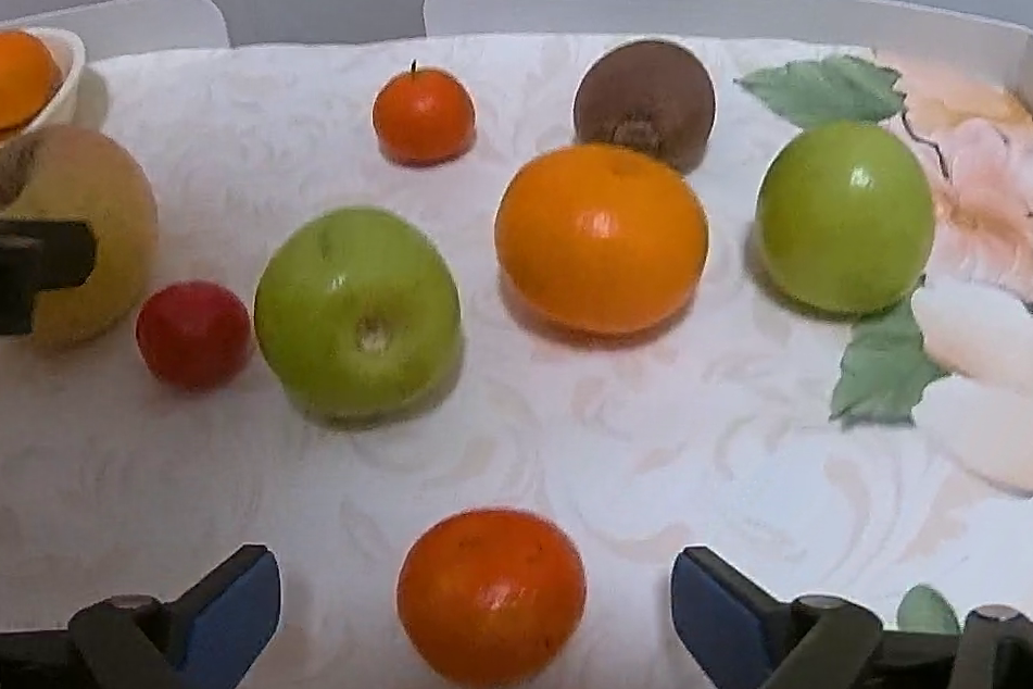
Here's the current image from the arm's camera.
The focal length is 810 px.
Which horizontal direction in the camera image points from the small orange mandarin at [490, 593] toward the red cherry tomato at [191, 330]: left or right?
left
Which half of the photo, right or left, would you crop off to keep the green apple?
right
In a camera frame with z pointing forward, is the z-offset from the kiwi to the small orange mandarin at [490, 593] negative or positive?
negative
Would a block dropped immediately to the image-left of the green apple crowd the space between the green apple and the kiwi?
no
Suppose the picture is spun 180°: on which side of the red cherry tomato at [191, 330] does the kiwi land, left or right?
left
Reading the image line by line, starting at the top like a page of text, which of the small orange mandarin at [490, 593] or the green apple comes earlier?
the green apple
